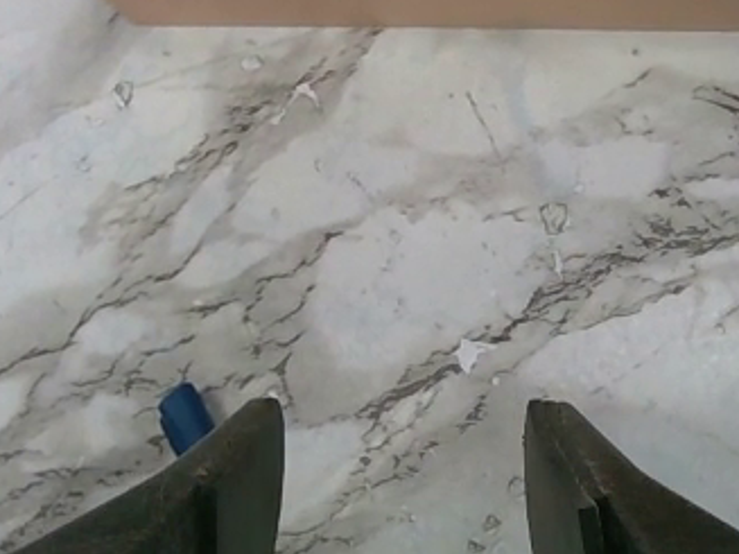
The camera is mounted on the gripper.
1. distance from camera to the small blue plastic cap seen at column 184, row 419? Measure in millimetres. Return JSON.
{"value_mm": 245}
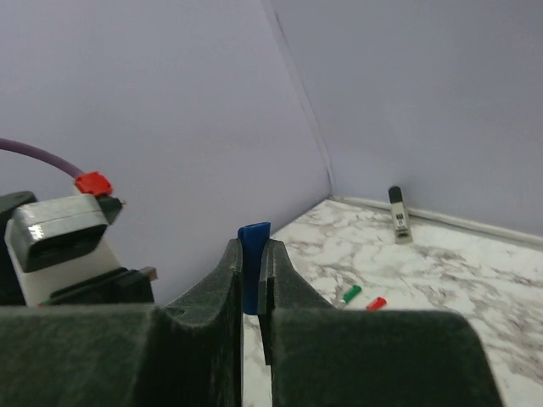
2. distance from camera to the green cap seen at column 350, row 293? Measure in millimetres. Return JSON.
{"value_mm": 574}
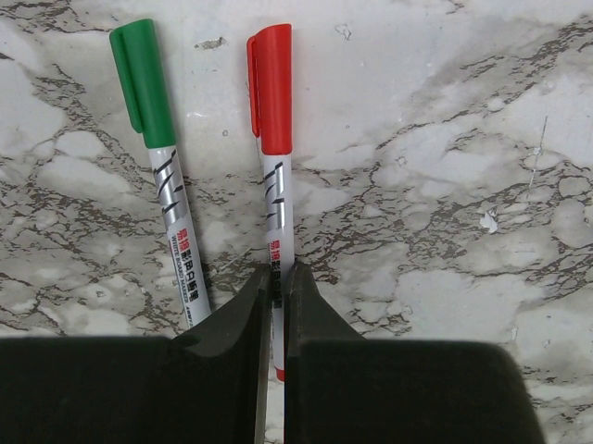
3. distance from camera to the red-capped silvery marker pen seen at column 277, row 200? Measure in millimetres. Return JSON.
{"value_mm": 135}
